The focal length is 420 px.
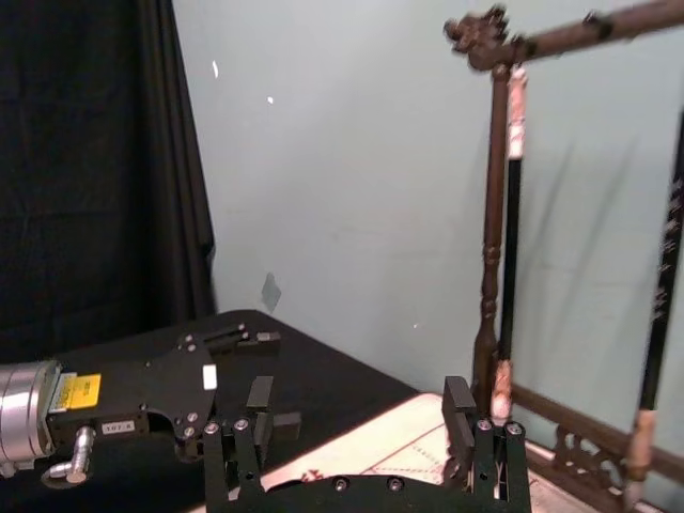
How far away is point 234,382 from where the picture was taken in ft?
1.782

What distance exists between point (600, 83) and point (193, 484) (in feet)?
1.544

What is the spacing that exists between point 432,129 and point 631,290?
0.240 metres

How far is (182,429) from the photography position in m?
0.253

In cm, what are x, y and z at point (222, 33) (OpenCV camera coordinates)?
(-20.6, -39.5, 73.9)

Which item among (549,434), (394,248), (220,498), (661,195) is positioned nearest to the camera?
(220,498)

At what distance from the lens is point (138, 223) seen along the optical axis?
2.874 ft

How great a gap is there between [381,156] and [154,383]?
35.6cm

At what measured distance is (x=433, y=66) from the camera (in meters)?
0.431

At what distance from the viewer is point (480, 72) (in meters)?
0.283

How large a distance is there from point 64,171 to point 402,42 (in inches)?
26.01

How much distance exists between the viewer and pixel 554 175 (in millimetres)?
359

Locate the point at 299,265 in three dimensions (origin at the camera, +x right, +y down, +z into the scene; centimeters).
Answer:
(-6.4, 1.4, 68.5)

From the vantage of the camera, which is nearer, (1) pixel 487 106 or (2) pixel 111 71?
(1) pixel 487 106

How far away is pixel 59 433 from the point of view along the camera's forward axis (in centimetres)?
25.3

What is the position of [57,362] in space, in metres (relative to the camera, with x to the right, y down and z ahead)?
(-0.188, 0.071, 0.277)

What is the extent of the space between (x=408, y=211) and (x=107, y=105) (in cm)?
65.7

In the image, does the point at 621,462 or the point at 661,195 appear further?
the point at 661,195

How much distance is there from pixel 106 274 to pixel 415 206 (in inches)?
26.43

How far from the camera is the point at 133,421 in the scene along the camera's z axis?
262 mm

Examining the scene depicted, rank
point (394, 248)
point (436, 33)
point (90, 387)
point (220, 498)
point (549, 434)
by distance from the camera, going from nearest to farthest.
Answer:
point (220, 498) < point (90, 387) < point (549, 434) < point (436, 33) < point (394, 248)

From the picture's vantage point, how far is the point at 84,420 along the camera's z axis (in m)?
0.252

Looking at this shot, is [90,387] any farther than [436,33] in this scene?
No
